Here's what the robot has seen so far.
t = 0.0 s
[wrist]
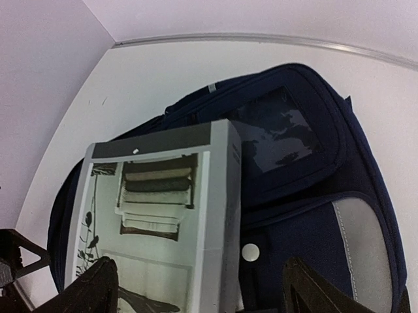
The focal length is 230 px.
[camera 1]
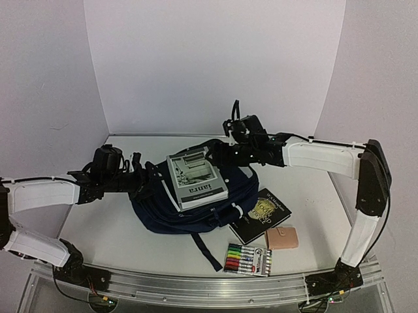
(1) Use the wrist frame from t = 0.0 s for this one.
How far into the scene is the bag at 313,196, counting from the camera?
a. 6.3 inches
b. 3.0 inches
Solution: a
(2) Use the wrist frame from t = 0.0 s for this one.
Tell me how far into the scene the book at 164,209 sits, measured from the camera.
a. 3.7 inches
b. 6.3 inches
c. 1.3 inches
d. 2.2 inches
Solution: b
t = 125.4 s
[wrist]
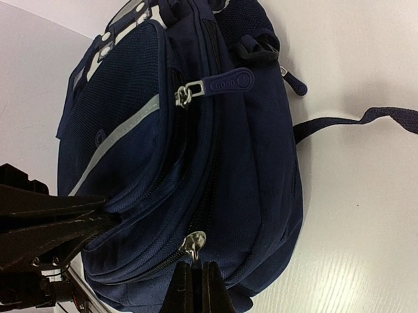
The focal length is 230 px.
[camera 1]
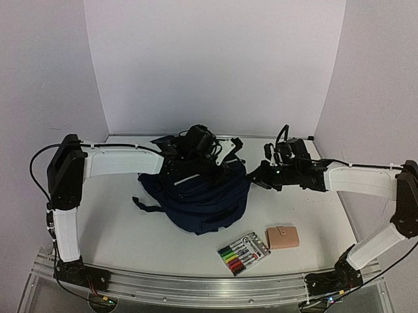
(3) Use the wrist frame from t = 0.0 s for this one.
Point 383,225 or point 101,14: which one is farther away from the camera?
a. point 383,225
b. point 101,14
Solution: b
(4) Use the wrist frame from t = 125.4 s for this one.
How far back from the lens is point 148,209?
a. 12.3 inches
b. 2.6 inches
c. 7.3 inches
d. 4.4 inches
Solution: d
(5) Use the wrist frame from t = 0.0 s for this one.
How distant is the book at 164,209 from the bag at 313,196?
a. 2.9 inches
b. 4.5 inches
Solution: b
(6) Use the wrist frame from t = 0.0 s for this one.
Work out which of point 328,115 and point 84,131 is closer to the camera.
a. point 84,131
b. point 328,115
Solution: b
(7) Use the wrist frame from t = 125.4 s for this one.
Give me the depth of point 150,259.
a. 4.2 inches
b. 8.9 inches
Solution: a
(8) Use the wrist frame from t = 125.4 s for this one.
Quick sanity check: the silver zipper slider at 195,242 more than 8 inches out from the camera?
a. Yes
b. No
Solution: b
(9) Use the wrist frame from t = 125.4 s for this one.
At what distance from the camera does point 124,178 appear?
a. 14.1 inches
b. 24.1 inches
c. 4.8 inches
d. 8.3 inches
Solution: c
